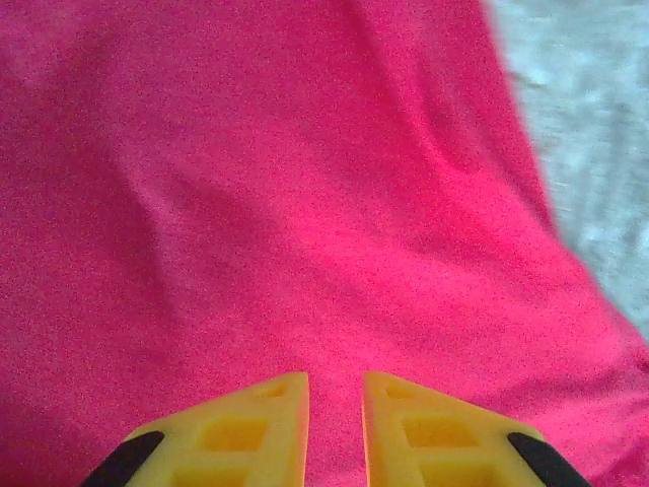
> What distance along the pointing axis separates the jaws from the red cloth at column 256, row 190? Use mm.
34 millimeters.
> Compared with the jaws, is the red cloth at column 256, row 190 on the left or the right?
Left.
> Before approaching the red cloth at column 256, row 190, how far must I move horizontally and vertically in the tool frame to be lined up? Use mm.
Left: 22 millimeters, up: 38 millimeters.
